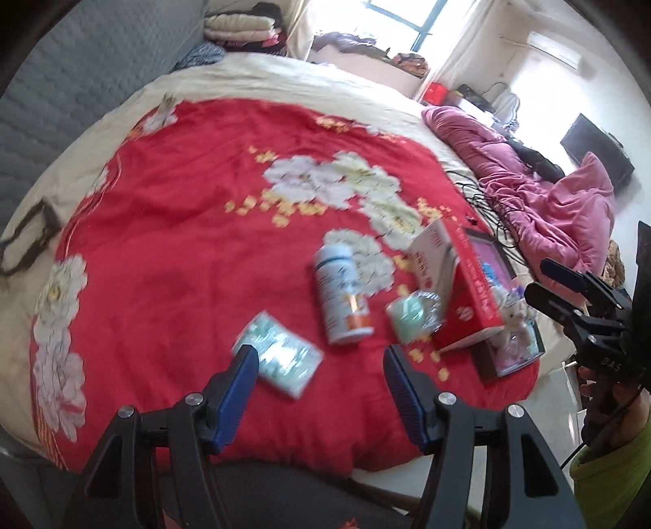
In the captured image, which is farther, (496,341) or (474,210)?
(474,210)

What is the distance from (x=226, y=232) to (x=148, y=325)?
15.2 cm

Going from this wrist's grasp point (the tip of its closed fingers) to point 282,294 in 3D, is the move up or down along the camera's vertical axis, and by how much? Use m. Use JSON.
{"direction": "up", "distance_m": 0.023}

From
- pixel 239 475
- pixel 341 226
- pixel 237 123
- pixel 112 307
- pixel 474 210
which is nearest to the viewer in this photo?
pixel 239 475

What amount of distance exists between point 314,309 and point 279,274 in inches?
2.29

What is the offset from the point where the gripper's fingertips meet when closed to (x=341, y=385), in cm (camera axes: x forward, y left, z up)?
(11.3, -1.9, -7.1)

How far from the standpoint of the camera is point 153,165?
0.322 m

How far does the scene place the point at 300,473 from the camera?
0.650ft

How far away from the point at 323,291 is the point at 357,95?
1.134 m

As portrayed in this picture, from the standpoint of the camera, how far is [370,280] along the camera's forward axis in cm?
33.3

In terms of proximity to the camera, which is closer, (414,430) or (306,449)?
(414,430)

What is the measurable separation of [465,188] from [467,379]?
0.665 metres

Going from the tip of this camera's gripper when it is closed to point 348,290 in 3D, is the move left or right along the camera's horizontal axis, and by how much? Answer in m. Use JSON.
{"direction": "right", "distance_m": 0.028}

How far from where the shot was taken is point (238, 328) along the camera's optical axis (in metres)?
0.241

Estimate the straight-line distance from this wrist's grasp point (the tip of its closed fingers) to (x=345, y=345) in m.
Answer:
0.151

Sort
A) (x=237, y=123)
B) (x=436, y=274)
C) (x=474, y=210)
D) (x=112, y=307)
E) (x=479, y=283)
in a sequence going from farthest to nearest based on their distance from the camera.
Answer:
(x=474, y=210)
(x=237, y=123)
(x=436, y=274)
(x=479, y=283)
(x=112, y=307)

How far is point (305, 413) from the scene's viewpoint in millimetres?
218

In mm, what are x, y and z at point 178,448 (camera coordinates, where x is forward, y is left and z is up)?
(51, 41, -47)

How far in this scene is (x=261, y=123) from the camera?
480mm

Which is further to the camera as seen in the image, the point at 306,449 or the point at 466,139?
the point at 466,139

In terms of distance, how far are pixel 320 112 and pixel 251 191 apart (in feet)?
1.518

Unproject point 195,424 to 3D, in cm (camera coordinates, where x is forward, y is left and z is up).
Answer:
(6.3, 4.1, -4.5)

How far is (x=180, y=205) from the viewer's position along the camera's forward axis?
0.976 ft

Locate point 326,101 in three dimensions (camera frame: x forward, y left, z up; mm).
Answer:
(732, -12, 666)

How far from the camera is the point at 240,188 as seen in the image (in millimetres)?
355

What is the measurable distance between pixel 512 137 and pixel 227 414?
10.639 ft

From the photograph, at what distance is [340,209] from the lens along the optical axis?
15.43 inches
